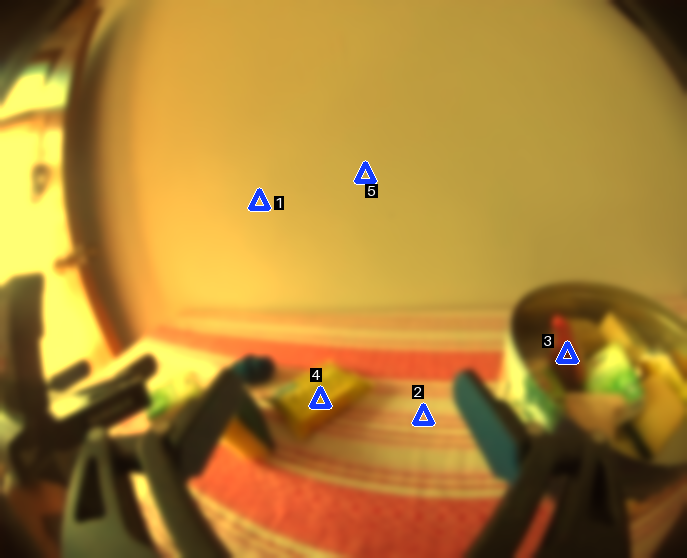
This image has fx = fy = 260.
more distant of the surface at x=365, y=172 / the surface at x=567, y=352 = surface at x=365, y=172
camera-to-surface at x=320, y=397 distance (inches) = 8
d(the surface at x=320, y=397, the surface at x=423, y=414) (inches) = 3
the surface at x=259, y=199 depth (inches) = 14
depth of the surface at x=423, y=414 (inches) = 8
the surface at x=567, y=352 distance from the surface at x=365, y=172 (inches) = 12
